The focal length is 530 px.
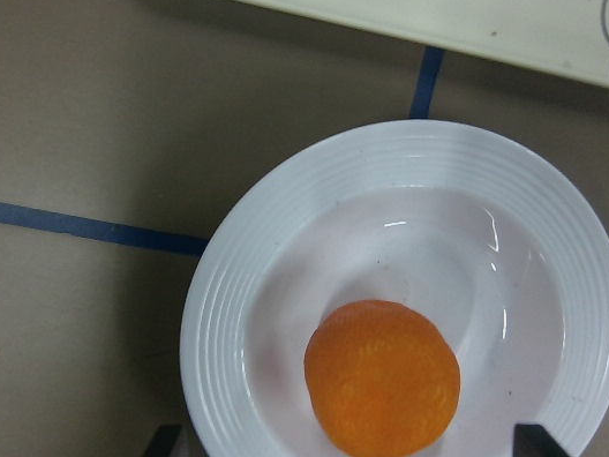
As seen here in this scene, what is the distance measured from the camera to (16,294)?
0.265 m

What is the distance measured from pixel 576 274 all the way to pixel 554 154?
6.5 cm

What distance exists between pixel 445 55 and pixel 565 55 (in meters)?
0.062

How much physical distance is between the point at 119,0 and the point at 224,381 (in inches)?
7.29

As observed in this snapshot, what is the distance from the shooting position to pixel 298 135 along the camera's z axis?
0.267 m

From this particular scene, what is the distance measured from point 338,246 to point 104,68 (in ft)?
0.458

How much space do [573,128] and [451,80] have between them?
7.2 centimetres

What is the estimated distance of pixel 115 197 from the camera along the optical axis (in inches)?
10.33

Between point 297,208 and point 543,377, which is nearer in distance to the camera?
point 297,208

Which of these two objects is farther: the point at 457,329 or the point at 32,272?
the point at 457,329

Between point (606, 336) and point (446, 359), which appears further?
point (606, 336)

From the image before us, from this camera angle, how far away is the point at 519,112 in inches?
10.92

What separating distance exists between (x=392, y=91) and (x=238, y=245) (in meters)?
0.109

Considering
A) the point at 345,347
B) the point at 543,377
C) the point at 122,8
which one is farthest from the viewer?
the point at 543,377

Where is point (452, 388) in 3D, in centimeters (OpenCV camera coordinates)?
(6.4, 6.9, 22.7)

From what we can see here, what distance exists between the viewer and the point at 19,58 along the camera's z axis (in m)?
0.249

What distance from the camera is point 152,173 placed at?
26.2 cm

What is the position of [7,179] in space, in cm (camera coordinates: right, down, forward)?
(-14.2, -2.3, 25.6)

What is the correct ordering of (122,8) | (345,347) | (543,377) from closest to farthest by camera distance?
(345,347) → (122,8) → (543,377)

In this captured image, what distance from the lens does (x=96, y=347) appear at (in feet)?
0.894

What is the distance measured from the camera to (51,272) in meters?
0.265

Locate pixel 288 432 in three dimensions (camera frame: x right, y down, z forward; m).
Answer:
(-0.008, 0.104, 0.269)

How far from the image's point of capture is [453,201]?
0.259 meters
